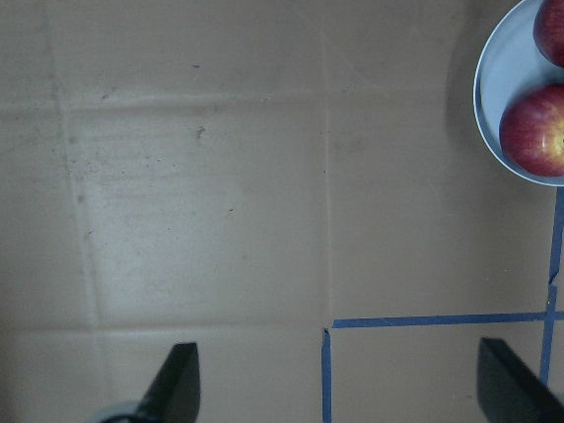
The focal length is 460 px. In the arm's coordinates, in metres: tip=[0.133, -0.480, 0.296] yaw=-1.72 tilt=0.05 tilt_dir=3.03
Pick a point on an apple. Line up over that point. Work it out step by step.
Apple: pixel (552, 127)
Where the gripper would land: (315, 200)
Offset right in the image: about 0.191 m
Offset up in the image: about 0.069 m
Image right, in the arm's axes = (cos(yaw), sin(yaw)) = (cos(-1.72), sin(-1.72)) = (-0.149, -0.989)
Image up, in the arm's axes = (-sin(yaw), cos(yaw)) = (0.989, -0.149)
Move = offset right * image right + offset up * image up = 0.191 * (-0.149, -0.989) + 0.069 * (0.989, -0.149) = (0.040, -0.199) m
Target = tip + move = (0.133, -0.480) + (0.040, -0.199) = (0.173, -0.679) m
Length of the move = sqrt(0.040^2 + (-0.199)^2) = 0.203 m
Lined up to begin with (within 0.02 m)? 0.203 >= 0.02, so no
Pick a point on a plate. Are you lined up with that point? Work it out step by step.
Plate: pixel (513, 67)
Where the gripper would land: (315, 200)
Offset right in the image: about 0.183 m
Offset up in the image: about 0.123 m
Image right, in the arm's axes = (cos(yaw), sin(yaw)) = (cos(-1.72), sin(-1.72)) = (-0.149, -0.989)
Image up, in the arm's axes = (-sin(yaw), cos(yaw)) = (0.989, -0.149)
Move = offset right * image right + offset up * image up = 0.183 * (-0.149, -0.989) + 0.123 * (0.989, -0.149) = (0.094, -0.199) m
Target = tip + move = (0.133, -0.480) + (0.094, -0.199) = (0.227, -0.679) m
Length of the move = sqrt(0.094^2 + (-0.199)^2) = 0.220 m
Lined up (within 0.02 m)? 0.220 >= 0.02, so no
